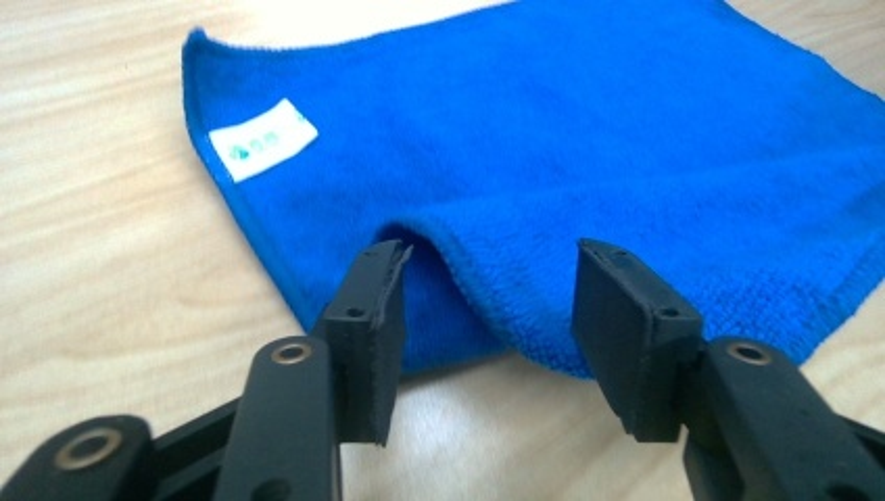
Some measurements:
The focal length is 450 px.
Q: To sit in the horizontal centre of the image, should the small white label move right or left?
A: Right.
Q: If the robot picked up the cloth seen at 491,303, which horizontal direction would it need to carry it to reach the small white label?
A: Left.
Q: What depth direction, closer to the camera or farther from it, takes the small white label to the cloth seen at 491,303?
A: Closer.
